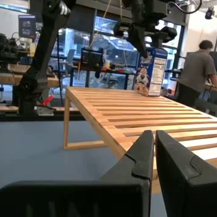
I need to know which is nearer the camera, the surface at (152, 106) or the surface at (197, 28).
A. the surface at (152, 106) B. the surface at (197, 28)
A. the surface at (152, 106)
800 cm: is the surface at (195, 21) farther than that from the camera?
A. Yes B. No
B. No
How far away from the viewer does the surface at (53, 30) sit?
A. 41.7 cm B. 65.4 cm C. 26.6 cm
B. 65.4 cm
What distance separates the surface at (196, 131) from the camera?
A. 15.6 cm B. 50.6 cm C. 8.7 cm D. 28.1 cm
D. 28.1 cm
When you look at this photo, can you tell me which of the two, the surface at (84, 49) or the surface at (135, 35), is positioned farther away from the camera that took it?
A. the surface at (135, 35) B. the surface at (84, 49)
B. the surface at (84, 49)
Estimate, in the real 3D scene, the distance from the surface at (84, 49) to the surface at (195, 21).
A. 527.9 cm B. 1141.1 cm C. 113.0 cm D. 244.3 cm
D. 244.3 cm
